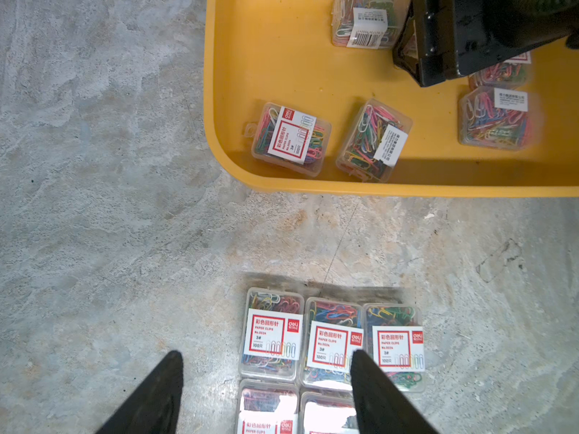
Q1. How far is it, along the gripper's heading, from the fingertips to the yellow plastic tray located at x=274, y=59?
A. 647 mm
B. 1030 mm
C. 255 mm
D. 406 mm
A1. C

